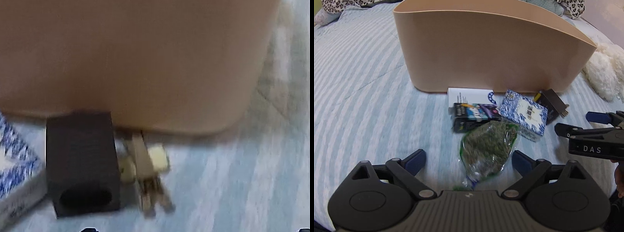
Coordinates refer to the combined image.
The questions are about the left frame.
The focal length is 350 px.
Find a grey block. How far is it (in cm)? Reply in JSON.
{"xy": [82, 165], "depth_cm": 14.0}
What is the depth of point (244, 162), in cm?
18.3
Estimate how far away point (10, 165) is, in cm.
14.1
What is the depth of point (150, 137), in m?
0.187
